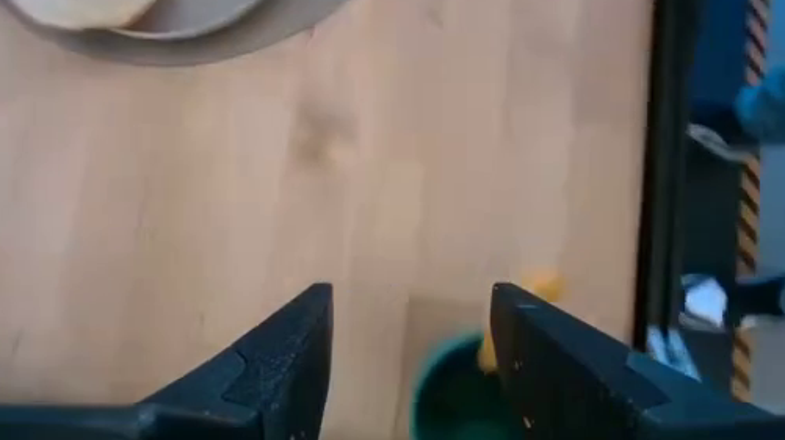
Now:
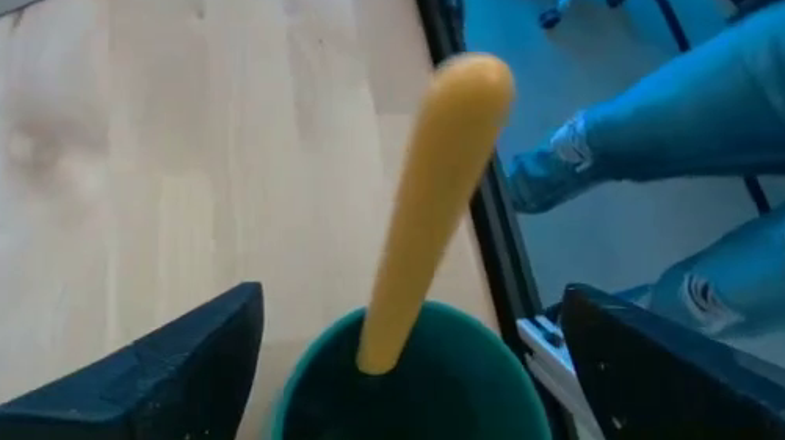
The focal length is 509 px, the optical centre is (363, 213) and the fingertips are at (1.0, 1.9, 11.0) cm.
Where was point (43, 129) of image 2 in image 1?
[319, 122]
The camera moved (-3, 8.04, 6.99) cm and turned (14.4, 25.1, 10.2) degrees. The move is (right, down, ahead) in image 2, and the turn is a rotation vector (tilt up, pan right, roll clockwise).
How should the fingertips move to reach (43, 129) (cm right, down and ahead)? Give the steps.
Same point in image 1: (319, 122)
Lens distortion: small
Corrected for the turn = (319, 122) rotated by (-14.4, -25.1, -10.2) degrees = (64, 281)
Parallax in y = 281 - 129 = 152 px
Pixels from centre = 281 - 213 = 68 px
Depth = (focal length * move down - pixels from centre * move ahead) / parallax = (509 * 8.04 - 68 * 6.99) / 152 = (4092.36 - 475.32) / 152 = 3617.04 / 152 = 23.8 cm
Right of the camera ≈ -15.2 cm
Down from the camera ≈ -4.0 cm
From the fingertips = (right, down, depth) - fingertips = (-15.2, -4.0, 23.8) - (1.0, 1.9, 11.0) = (-16.2, -5.9, 12.8) cm
Would the fingertips close on that exact spot? no
